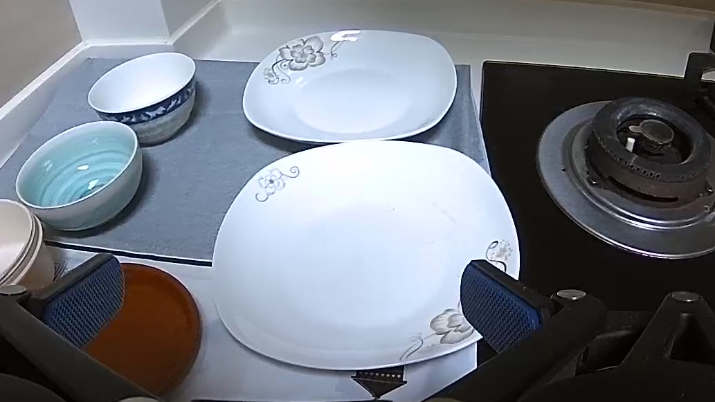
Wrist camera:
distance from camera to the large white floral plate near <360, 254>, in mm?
356
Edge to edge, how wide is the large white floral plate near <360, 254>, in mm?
207
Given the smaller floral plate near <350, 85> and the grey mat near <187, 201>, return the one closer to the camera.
grey mat
